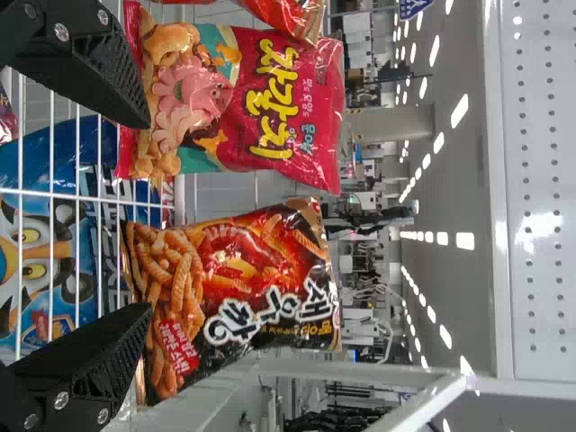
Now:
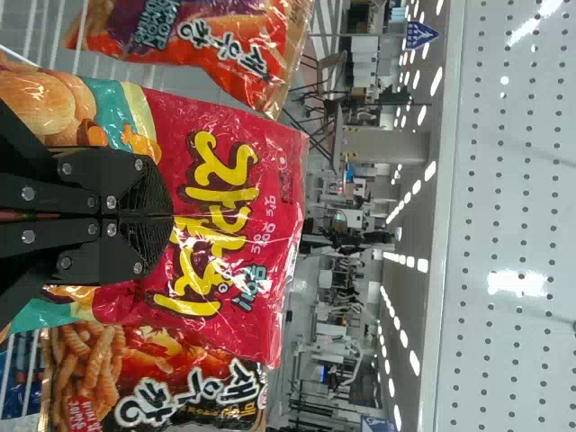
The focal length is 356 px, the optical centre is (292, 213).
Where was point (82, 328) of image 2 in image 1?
[160, 258]
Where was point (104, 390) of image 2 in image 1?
[191, 312]
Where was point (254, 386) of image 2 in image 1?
[328, 305]
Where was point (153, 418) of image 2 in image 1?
[239, 336]
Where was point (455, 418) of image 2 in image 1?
[532, 308]
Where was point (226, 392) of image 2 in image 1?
[303, 309]
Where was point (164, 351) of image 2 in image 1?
[240, 274]
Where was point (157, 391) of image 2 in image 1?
[239, 309]
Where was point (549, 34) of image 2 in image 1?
out of view
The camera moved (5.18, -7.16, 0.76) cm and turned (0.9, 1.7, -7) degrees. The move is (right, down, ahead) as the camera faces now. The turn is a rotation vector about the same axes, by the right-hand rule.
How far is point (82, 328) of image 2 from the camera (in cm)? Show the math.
In image 1: (160, 258)
Lens distortion: small
With the camera's turn undone = (160, 258) rotated by (-0.9, -1.7, 7) degrees = (143, 247)
Disparity in y = 247 − 328 = -81 px
Pixels from centre = 247 − 213 = 34 px
Depth = (focal length × move down − pixels from centre × move ahead) ÷ disparity = (356 × (-7.16) − 34 × 0.76) ÷ (-81) = (-2548.96 − 25.84) ÷ (-81) = -2574.8 ÷ (-81) = 31.8 cm
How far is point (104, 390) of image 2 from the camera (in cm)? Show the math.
In image 1: (191, 312)
Lens distortion: small
With the camera's turn undone = (191, 312) rotated by (-0.9, -1.7, 7) degrees = (167, 305)
Disparity in y = 305 − 390 = -85 px
Pixels from centre = 305 − 213 = 92 px
Depth = (focal length × move down − pixels from centre × move ahead) ÷ disparity = (356 × (-7.16) − 92 × 0.76) ÷ (-85) = (-2548.96 − 69.92) ÷ (-85) = -2618.88 ÷ (-85) = 30.8 cm
